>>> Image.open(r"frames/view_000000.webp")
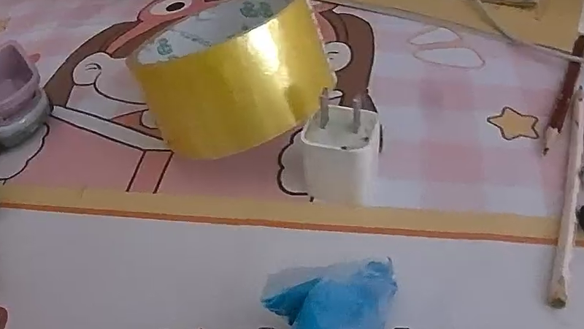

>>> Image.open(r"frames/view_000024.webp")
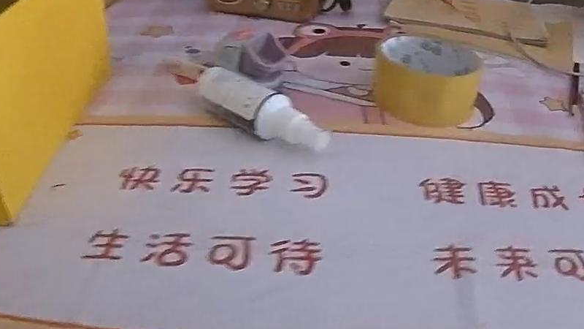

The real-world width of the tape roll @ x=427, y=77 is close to 3.2 inches.
